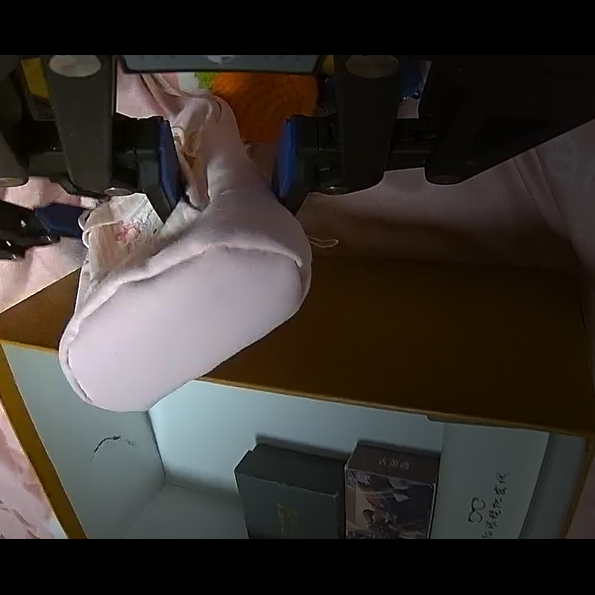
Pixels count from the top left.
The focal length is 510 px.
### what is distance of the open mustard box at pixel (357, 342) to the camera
Around 18.4 centimetres.

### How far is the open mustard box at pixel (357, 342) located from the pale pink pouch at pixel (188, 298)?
Around 7.9 centimetres.

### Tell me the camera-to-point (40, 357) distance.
Around 29.0 centimetres.

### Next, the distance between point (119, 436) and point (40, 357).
Around 10.0 centimetres.

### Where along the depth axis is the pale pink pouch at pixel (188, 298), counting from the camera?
Around 12.4 centimetres.

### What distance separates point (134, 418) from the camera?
Around 37.2 centimetres.

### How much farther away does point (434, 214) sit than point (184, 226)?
Around 10.2 centimetres.

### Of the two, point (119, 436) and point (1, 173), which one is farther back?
Point (119, 436).

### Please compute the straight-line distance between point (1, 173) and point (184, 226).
Around 5.0 centimetres.

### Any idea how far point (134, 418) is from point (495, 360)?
Around 29.5 centimetres.

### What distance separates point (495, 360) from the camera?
Around 16.1 centimetres.

